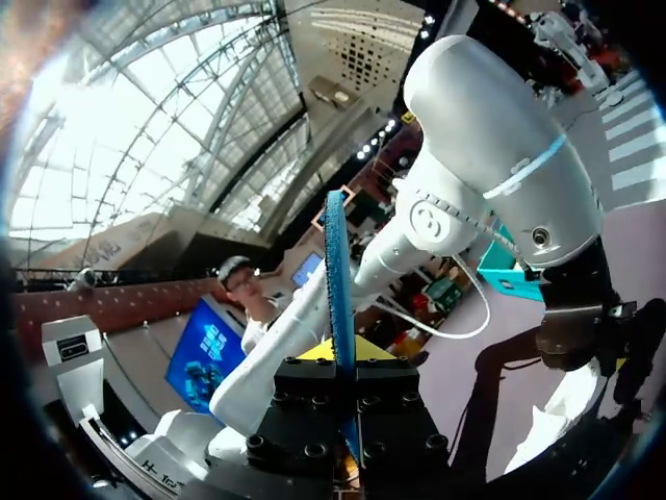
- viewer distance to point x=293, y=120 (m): 5.4
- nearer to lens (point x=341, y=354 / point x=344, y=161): point x=341, y=354
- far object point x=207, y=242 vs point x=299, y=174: point x=299, y=174
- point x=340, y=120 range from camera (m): 5.6
